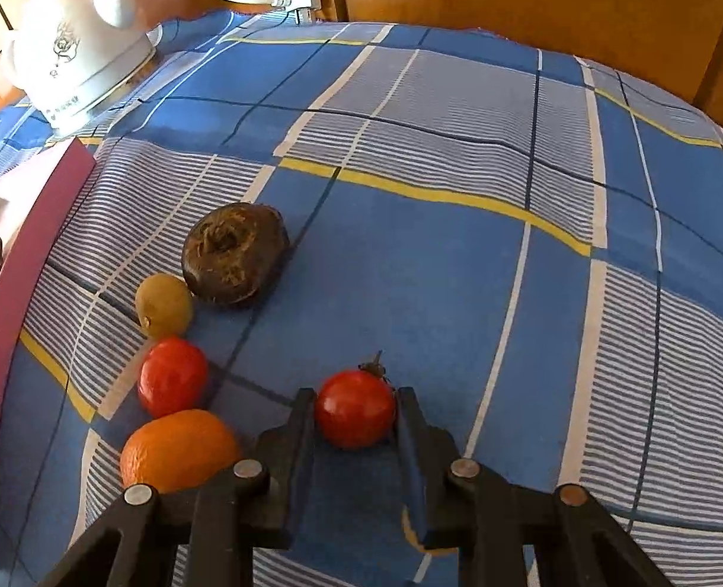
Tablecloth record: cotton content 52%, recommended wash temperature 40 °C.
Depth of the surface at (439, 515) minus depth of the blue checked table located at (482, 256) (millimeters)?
Approx. -79 mm
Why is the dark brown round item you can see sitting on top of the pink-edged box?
It isn't on the box; the dark brown round item is lying directly on the cloth.
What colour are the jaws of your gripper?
The jaws of my gripper are black.
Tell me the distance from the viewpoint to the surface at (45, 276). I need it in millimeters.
Approx. 164 mm
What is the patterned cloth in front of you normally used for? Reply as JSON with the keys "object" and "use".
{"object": "tablecloth", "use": "covering and protecting a table"}
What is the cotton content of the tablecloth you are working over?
52% cotton
